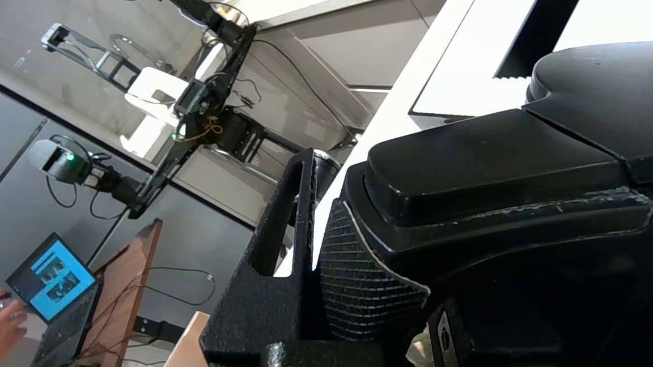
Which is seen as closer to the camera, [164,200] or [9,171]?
[9,171]

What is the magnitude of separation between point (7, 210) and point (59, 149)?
593 mm

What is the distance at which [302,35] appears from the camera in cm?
127.8

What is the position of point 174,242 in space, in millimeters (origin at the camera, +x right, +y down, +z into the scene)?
(-668, 260, 1629)

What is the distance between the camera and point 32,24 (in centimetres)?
152.5

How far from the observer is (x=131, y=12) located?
1724 mm

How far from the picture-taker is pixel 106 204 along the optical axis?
142.5 centimetres

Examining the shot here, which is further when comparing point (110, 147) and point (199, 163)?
point (199, 163)

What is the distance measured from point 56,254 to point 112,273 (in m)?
0.192

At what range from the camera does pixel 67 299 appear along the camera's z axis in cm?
118.9

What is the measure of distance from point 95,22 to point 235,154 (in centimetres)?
101.3

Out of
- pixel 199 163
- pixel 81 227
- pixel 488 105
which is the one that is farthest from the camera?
pixel 199 163

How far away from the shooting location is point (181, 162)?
1.334 meters

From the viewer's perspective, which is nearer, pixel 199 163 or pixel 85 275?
pixel 85 275

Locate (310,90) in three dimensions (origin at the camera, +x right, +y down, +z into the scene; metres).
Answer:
(-0.069, -0.416, 1.659)

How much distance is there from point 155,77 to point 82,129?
0.350m

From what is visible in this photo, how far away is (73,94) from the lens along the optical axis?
1669 mm

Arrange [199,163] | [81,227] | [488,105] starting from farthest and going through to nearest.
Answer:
[199,163] > [81,227] > [488,105]

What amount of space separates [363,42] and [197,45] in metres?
1.194

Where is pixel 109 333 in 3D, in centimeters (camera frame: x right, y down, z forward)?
(-54.8, 38.1, 93.4)

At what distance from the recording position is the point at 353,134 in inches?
74.47

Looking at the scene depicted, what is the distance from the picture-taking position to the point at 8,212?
4.160 ft

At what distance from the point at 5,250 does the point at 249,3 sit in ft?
4.172
